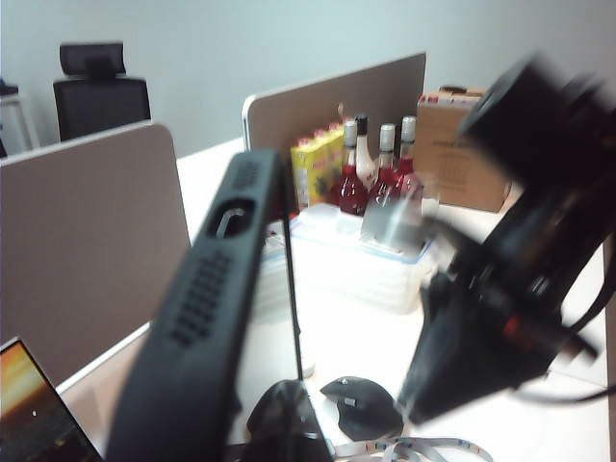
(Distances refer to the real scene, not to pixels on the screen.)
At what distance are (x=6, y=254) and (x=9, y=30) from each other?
3.589 metres

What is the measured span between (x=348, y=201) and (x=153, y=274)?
458 mm

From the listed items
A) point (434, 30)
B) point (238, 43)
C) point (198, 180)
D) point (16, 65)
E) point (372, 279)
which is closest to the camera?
point (372, 279)

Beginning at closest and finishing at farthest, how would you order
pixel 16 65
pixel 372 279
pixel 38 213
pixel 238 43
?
pixel 38 213
pixel 372 279
pixel 238 43
pixel 16 65

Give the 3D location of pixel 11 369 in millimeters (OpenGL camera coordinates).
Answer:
(-323, -145, -463)

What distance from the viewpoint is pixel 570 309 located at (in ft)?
2.640

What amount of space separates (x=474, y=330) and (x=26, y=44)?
12.855 feet

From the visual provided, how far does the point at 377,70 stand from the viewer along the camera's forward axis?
1400 mm

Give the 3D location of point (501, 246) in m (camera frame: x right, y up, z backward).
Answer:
(0.113, -0.009, -0.267)

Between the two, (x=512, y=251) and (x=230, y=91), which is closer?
(x=512, y=251)

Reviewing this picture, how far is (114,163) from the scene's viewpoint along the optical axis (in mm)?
639

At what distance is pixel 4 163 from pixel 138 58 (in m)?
2.616

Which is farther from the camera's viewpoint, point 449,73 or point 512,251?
point 449,73

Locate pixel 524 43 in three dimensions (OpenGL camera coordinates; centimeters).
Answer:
(89.9, 81.5, -189.9)

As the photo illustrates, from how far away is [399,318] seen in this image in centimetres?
79.5

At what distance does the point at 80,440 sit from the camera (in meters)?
0.509

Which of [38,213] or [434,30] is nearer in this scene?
[38,213]

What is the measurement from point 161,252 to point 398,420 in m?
0.468

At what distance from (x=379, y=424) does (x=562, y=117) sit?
0.451 metres

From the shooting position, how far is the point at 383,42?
2.142 m

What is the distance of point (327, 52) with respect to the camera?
227.9 cm

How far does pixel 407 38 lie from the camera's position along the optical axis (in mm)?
2083

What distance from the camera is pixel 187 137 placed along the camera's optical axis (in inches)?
115.46
